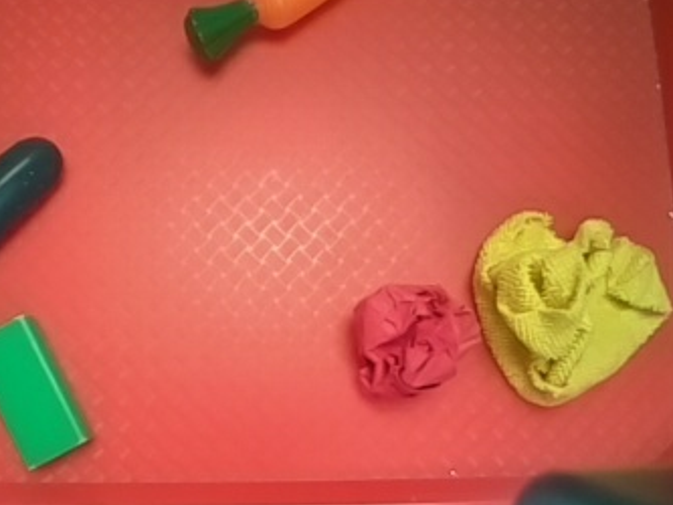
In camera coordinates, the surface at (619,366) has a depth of 0.307 metres.
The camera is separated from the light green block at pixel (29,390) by 0.272 metres.
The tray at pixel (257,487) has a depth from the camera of 0.278 metres.
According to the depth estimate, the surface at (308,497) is 0.274 metres from the camera.
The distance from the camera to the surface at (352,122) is 0.319 metres.
